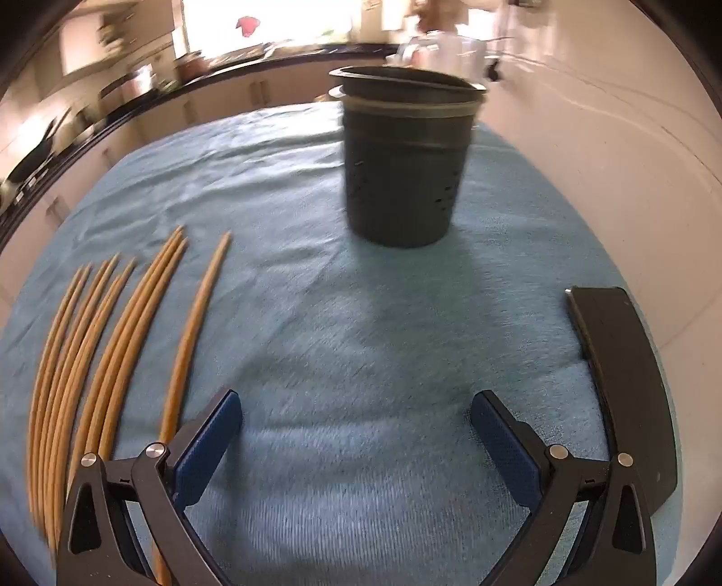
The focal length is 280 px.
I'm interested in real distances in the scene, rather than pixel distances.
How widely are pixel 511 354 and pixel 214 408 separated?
13.3cm

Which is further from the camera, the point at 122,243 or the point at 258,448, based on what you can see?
the point at 122,243

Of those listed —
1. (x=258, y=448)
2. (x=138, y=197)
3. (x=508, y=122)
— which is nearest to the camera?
(x=258, y=448)

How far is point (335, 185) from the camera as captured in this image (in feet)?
0.67

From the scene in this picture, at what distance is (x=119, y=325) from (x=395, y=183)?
183 millimetres

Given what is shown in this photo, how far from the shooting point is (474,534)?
7.5cm

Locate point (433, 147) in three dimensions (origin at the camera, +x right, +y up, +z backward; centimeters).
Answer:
(3.6, 7.6, -10.8)

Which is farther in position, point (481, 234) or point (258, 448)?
point (481, 234)

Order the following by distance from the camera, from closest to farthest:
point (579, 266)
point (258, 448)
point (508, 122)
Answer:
point (258, 448) < point (579, 266) < point (508, 122)

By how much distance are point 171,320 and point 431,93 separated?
6.79 inches

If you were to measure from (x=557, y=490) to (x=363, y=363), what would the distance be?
0.09 metres

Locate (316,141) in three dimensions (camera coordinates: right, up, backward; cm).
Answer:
(-4.3, 18.7, -26.0)

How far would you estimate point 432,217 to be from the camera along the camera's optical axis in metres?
0.15

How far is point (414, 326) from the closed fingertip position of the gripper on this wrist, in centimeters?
4.0

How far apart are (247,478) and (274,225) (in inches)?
5.99

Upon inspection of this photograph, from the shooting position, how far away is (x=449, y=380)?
0.12m

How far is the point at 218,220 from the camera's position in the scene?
0.18 meters

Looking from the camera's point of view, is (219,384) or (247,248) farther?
(247,248)

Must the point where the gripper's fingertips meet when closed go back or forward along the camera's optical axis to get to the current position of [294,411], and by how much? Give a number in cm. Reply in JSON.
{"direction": "back", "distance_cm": 2.2}

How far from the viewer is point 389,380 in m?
0.12

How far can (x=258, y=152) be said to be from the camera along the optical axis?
25.2 centimetres

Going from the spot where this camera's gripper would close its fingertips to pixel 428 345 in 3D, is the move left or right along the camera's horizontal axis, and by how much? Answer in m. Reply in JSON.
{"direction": "right", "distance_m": 0.033}

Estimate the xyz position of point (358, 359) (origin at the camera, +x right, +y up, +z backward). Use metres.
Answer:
(0.001, -0.021, -0.121)

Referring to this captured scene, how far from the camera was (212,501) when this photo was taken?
0.270ft

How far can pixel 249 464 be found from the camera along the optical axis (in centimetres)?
9.4

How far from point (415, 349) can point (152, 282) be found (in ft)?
0.55

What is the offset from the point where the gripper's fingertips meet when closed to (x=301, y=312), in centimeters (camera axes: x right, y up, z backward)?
(-2.8, 3.7, -0.7)
